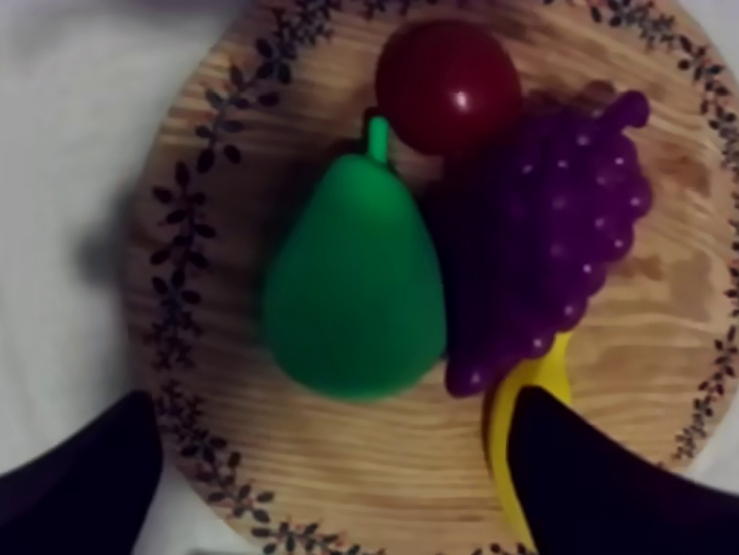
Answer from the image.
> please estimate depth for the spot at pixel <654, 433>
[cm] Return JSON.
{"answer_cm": 26.0}
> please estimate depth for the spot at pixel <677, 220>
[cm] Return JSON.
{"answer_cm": 23.8}
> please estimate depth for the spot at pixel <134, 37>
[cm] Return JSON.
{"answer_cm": 18.1}
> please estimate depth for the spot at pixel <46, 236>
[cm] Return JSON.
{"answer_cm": 19.2}
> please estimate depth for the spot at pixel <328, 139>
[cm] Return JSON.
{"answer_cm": 20.0}
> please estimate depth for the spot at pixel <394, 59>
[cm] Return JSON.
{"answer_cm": 17.3}
